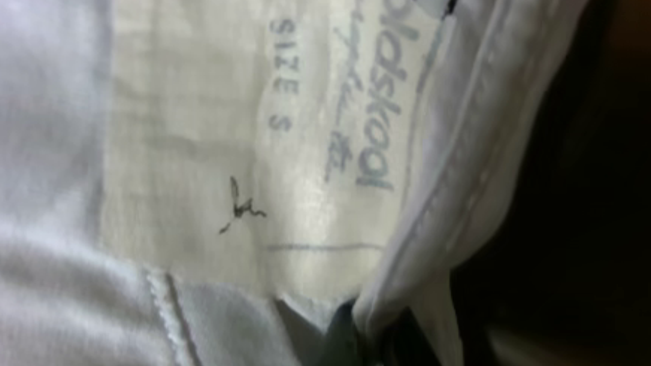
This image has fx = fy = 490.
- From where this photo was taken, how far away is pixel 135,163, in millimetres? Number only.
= 132
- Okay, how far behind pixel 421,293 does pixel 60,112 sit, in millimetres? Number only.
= 54
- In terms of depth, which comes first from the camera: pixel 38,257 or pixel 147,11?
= pixel 147,11
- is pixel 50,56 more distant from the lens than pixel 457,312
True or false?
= True.
